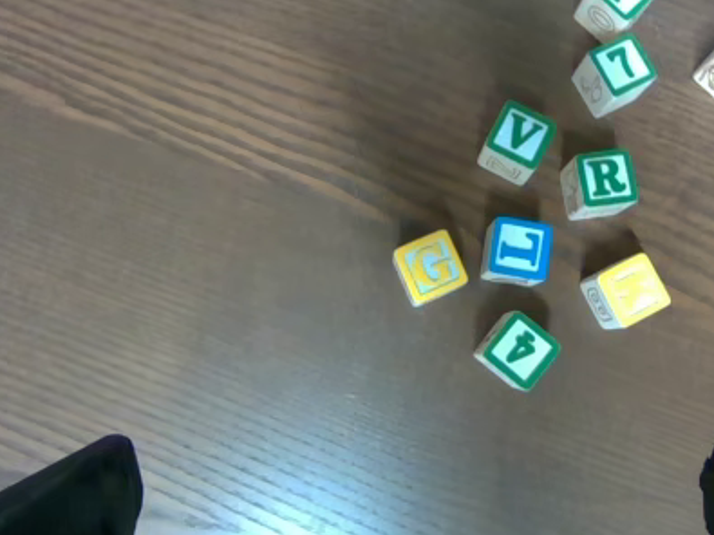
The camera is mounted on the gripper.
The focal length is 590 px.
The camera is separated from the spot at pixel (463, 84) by 13.4 inches.
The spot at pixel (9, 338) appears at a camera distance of 13.1 inches.
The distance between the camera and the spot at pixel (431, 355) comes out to 12.6 inches.
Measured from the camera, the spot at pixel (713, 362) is 12.2 inches away.
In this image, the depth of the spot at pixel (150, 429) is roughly 12.7 inches.
